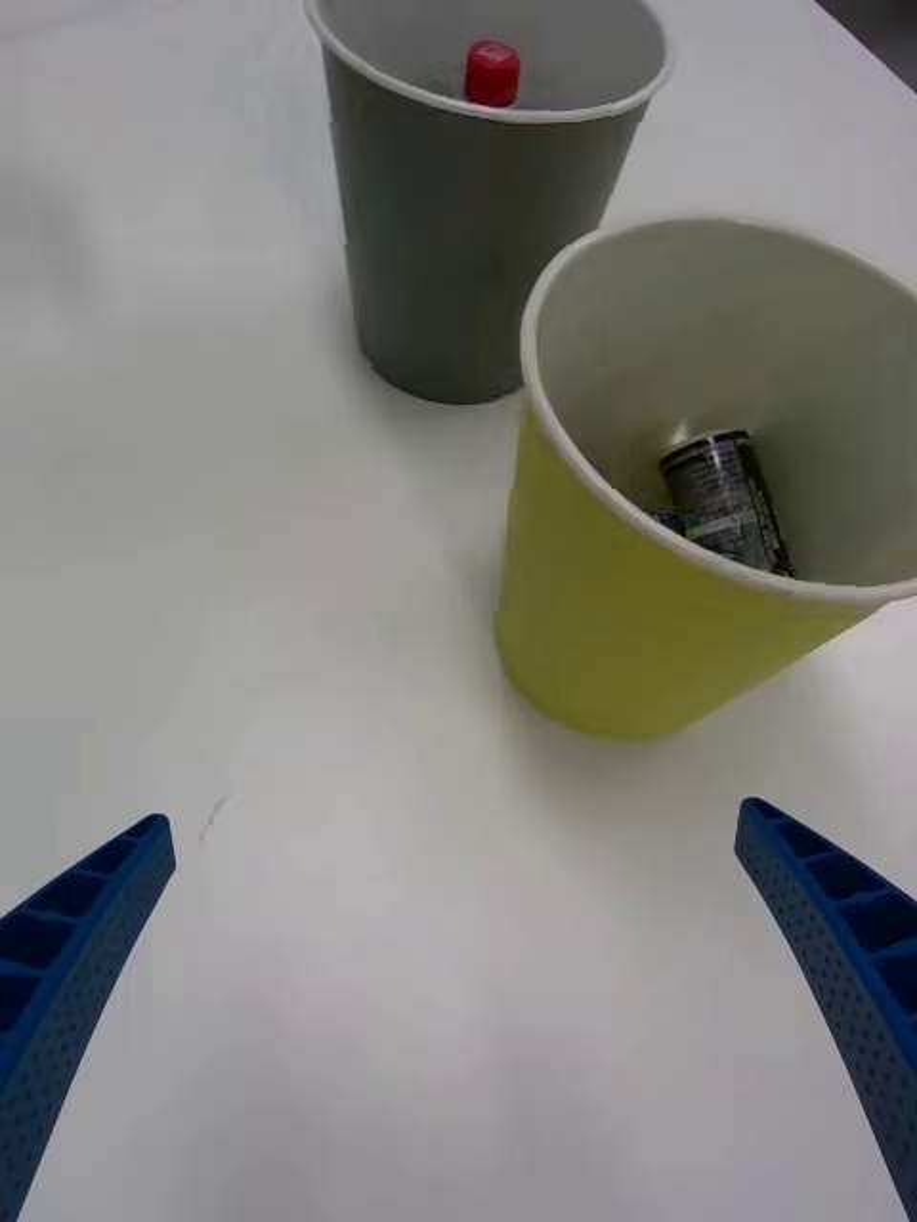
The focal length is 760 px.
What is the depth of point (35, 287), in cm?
55.6
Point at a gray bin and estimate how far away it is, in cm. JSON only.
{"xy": [461, 231], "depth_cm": 43.9}
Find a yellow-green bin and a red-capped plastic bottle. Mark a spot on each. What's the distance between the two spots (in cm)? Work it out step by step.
Yellow-green bin: at (629, 613), depth ≈ 30.8 cm
Red-capped plastic bottle: at (491, 73), depth ≈ 42.4 cm
Difference in the image plane ≈ 31.4 cm
Depth difference = 42.4 - 30.8 = 11.6 cm
Straight-line distance = √(difference in the image plane² + depth difference²) = √(31.4² + 11.6²) = 33.5 cm
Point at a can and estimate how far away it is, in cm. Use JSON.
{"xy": [726, 501], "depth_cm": 40.2}
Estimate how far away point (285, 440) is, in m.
0.532
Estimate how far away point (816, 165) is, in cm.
80.0
